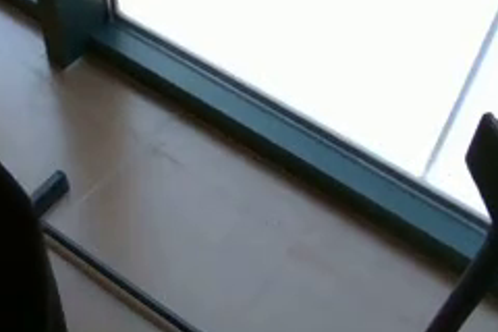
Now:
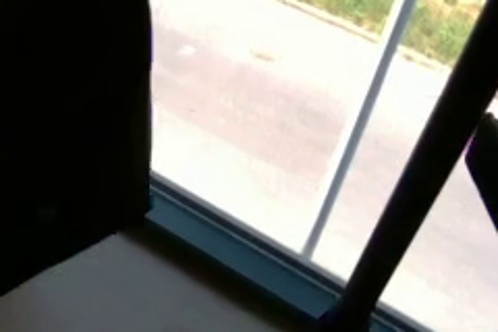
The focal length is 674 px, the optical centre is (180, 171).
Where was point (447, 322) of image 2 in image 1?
out of view
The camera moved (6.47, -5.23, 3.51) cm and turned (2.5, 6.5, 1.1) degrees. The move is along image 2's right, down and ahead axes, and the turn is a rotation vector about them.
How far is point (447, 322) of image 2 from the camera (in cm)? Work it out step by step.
Match in image 1: out of view, so can't triangulate
Estimated depth ≈ 117.4 cm
